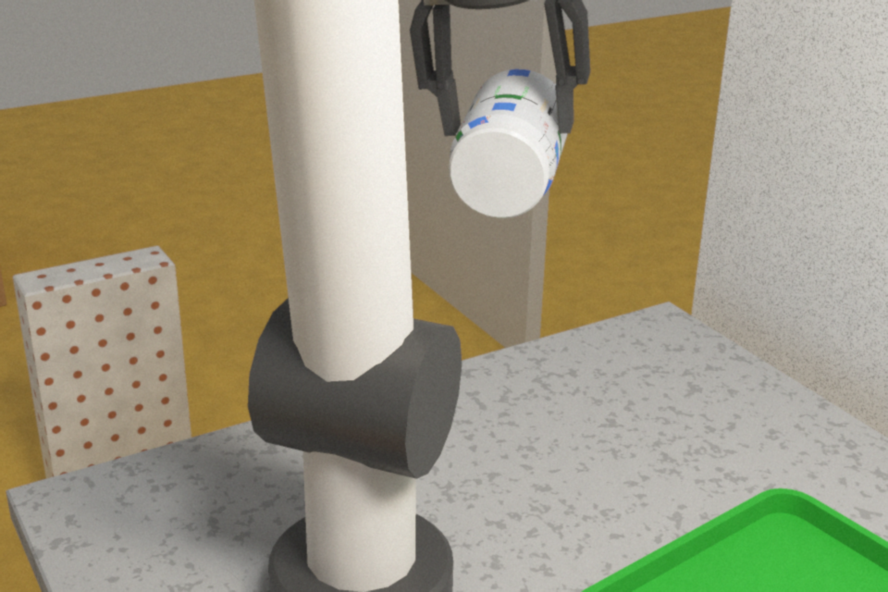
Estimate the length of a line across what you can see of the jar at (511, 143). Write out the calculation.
Real size ≈ 8.1 cm
Edge pixels: (460, 126), (559, 159)
Apparent size = √((559 − 460)² + (159 − 126)²) = 104 px
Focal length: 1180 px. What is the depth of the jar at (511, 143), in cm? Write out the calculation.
Depth = focal length × real size ÷ apparent size = 1180 × 8.1 ÷ 104 = 91.9 cm
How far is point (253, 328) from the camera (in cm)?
310.7
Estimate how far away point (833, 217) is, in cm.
106.0
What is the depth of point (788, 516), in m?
0.898
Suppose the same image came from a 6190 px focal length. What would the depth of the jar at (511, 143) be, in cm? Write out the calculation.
Depth = focal length × real size ÷ apparent size = 6190 × 8.1 ÷ 104 = 482.1 cm
